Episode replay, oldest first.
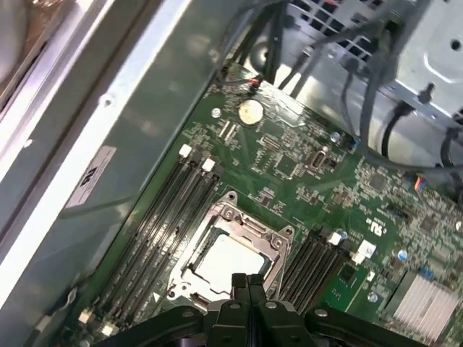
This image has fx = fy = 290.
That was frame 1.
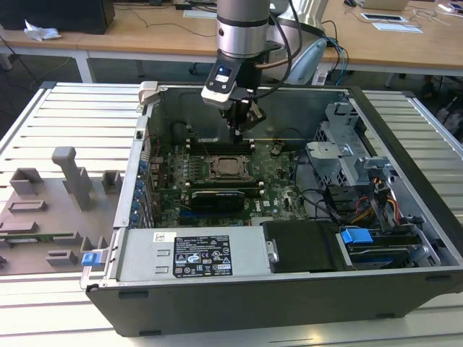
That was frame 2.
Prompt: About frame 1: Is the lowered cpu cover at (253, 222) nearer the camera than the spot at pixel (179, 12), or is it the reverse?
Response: spot at pixel (179, 12)

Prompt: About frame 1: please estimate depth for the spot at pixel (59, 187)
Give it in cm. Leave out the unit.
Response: 8.4

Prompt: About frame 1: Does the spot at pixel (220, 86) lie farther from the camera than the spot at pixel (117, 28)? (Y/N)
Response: Y

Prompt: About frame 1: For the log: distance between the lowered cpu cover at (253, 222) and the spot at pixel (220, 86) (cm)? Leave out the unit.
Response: 11.3

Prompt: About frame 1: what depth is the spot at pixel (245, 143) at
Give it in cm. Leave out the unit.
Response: 23.6

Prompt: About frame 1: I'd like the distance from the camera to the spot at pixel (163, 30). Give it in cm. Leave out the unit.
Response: 8.5

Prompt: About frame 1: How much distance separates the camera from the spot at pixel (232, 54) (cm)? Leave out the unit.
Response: 24.4

